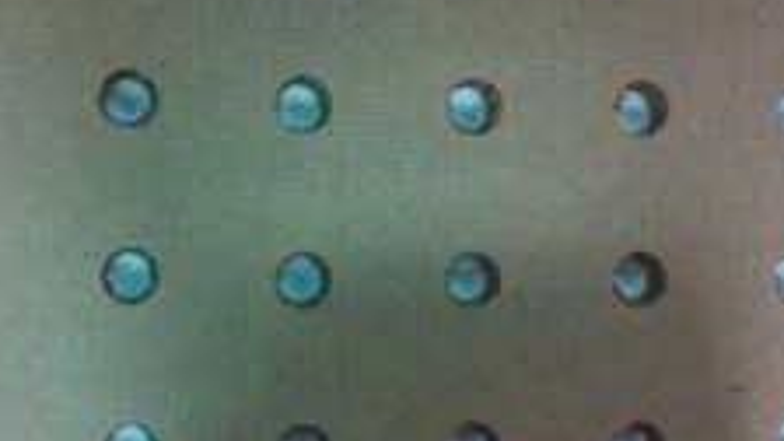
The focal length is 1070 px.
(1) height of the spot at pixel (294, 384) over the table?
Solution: approximately 0.0 cm
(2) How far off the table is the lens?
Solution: approximately 15.5 cm
